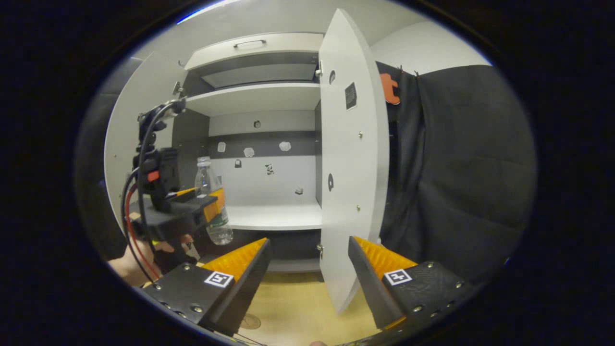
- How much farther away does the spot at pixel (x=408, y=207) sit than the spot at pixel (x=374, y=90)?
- ~77.7cm
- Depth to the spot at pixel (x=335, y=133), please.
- ~27.0cm
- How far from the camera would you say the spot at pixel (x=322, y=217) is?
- ~41.8cm
